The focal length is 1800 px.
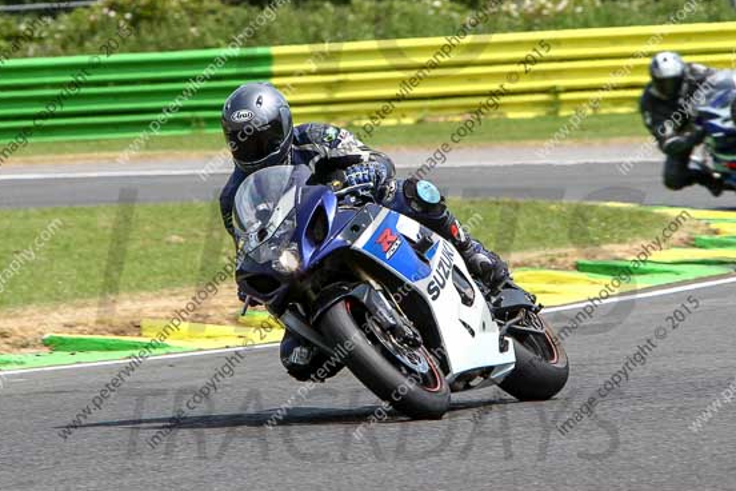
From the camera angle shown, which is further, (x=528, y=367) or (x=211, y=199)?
(x=211, y=199)

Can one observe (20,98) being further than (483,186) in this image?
Yes

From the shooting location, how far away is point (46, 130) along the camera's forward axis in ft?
76.3

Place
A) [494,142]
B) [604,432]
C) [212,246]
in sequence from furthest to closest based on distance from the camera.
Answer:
1. [494,142]
2. [212,246]
3. [604,432]

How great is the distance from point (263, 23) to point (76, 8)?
527 centimetres

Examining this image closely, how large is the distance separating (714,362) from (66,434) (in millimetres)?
3162

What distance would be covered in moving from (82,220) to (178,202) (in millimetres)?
1624

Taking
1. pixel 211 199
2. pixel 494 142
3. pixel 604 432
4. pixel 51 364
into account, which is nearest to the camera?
pixel 604 432

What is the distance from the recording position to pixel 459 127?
2301 cm

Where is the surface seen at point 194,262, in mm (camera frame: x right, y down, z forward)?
(-1353, 129, 14032)

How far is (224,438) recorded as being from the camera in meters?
7.48

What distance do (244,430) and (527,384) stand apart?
1266mm

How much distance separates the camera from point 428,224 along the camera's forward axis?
25.3ft

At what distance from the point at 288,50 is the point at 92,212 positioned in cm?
722

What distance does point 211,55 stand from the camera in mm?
23336

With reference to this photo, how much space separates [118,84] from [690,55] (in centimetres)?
741

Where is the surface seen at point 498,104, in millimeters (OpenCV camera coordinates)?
(1701, -1840, 23565)

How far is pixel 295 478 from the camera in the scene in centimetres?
655

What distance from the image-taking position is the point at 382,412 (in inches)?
308

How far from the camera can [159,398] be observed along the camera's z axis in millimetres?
8843

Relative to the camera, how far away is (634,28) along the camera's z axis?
76.8 feet

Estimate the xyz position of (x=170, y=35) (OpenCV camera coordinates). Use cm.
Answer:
(-298, -317, 2716)

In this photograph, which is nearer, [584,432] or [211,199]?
[584,432]
